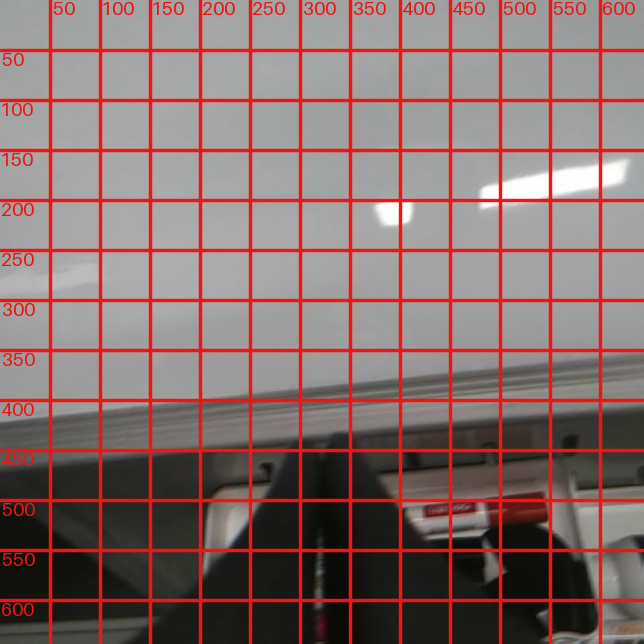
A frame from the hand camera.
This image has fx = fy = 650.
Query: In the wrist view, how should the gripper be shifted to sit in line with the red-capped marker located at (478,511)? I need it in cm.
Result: Right 8.1 cm, down 15.1 cm
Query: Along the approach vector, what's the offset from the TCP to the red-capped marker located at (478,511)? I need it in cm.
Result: Approx. 18.7 cm
